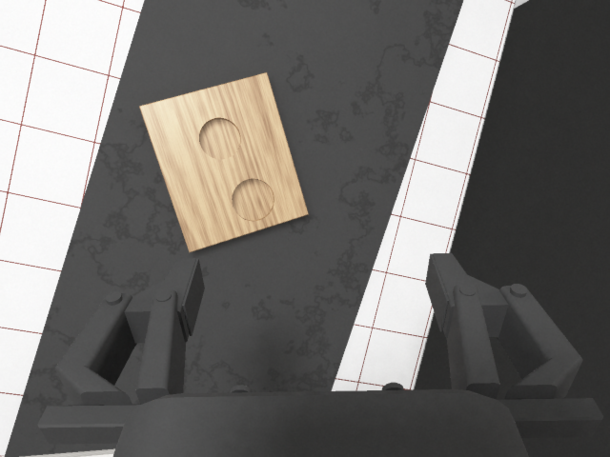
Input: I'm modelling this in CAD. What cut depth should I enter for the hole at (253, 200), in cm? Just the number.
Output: 0.6
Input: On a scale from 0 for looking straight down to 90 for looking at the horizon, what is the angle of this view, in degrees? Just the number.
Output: 13
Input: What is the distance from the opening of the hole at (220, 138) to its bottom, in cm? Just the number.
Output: 0.7
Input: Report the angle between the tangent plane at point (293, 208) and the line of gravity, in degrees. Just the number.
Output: 90
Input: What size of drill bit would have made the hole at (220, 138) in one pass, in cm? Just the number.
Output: 2.7
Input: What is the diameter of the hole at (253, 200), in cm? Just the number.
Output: 2.8
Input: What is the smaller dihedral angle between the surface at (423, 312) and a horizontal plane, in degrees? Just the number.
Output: 0
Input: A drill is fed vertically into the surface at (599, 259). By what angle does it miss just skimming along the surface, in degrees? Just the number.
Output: 0
